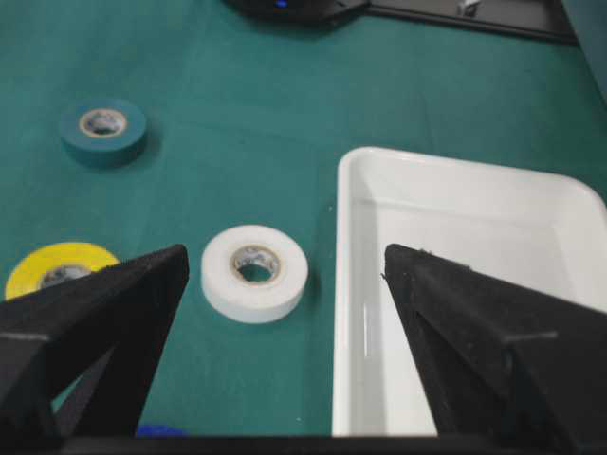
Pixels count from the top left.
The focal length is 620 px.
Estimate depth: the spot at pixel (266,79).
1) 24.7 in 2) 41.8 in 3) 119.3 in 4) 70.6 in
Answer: 1)
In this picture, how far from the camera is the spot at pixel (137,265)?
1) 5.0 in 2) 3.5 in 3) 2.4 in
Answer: 1)
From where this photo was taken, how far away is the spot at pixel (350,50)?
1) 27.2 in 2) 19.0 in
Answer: 1)
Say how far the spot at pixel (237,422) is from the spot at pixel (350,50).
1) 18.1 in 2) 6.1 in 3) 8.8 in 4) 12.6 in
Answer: 1)
